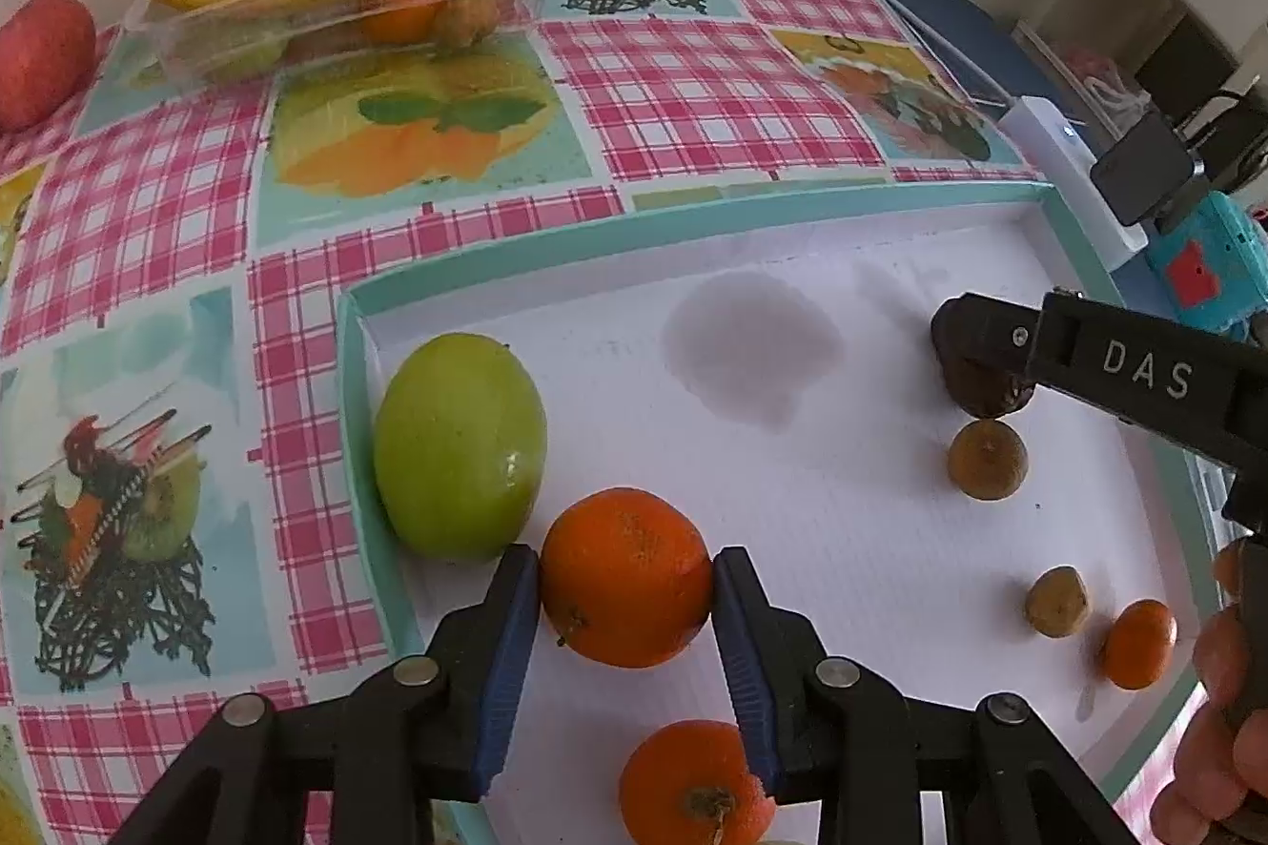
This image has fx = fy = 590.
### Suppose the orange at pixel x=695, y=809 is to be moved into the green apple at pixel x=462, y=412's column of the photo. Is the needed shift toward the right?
No

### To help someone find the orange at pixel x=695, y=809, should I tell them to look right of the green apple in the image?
Yes

